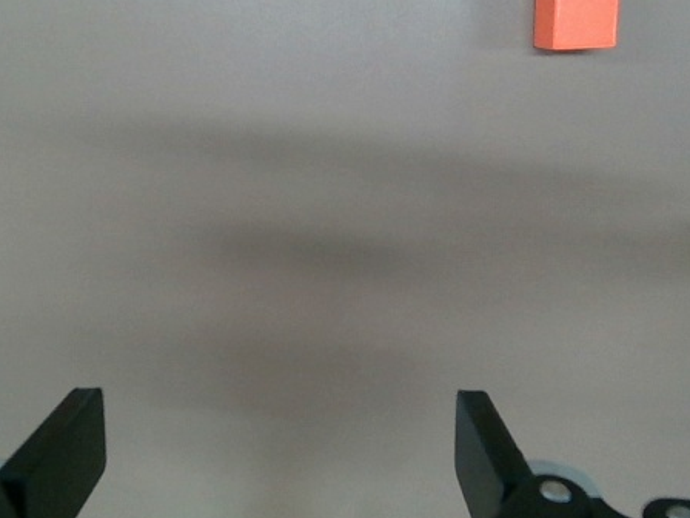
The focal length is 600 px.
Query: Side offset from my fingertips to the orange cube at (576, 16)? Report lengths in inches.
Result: 8.3 inches right.
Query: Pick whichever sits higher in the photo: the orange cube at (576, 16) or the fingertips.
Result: In the photo, the orange cube at (576, 16) appears higher than the fingertips.
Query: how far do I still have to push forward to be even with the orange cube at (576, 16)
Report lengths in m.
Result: 0.313 metres or so.
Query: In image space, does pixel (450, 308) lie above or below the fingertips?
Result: Pixel (450, 308) appears above the fingertips in the picture.
